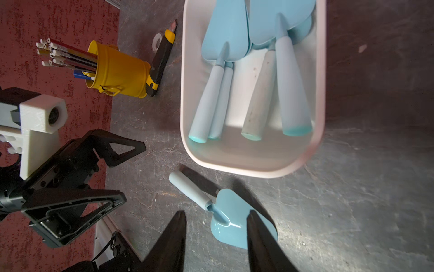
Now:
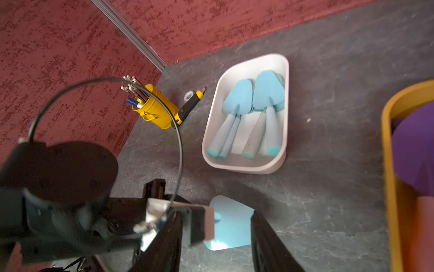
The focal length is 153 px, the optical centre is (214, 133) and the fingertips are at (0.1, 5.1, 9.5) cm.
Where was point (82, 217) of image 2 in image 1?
out of view
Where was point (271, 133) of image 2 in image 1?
[287, 93]
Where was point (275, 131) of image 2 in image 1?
[296, 88]
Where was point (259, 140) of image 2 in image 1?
[267, 108]
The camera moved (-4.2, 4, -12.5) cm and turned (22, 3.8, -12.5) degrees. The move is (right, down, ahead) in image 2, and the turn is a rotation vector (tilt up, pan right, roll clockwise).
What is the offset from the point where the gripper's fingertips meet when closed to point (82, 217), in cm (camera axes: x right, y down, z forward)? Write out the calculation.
Same point in image 1: out of view, so can't triangulate
Depth by eye ≈ 13.4 cm
Right of the camera ≈ -11.6 cm
Down from the camera ≈ 6.9 cm
Offset = (right, down, depth) − fingertips = (-11.6, 6.9, 13.4) − (0.1, 5.1, 9.5) = (-11.7, 1.8, 3.9) cm
Is that point where the fingertips would close? no
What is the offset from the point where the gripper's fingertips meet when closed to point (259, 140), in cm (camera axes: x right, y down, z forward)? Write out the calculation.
Same point in image 1: (267, 108)
Lens distortion: small
With the camera's turn undone = (267, 108) rotated by (-22, -3.8, 12.5) degrees = (255, 178)
Parallax in y = 178 − 140 = 38 px
Pixels from centre = 178 − 133 = 45 px
Depth = (focal length × move down − pixels from centre × move ahead) ÷ parallax = (153 × 4 − 45 × (-12.5)) ÷ 38 = (612 − (-562.5)) ÷ 38 = 1174.5 ÷ 38 = 30.9 cm
Right of the camera ≈ 9.2 cm
Down from the camera ≈ 1.5 cm
Offset = (right, down, depth) − fingertips = (9.2, 1.5, 30.9) − (0.1, 5.1, 9.5) = (9.1, -3.6, 21.4) cm
Is that point where the fingertips would close? no
